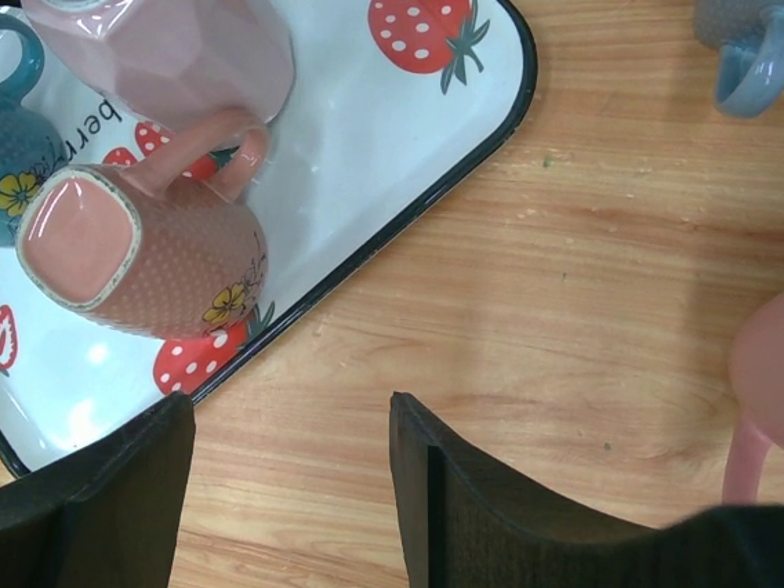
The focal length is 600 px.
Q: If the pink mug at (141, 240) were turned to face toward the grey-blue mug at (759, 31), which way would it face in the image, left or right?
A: right
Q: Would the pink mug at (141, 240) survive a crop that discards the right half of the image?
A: yes
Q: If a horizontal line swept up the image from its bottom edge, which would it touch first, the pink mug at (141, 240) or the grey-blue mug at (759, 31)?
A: the pink mug
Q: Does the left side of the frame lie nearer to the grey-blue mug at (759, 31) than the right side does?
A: no
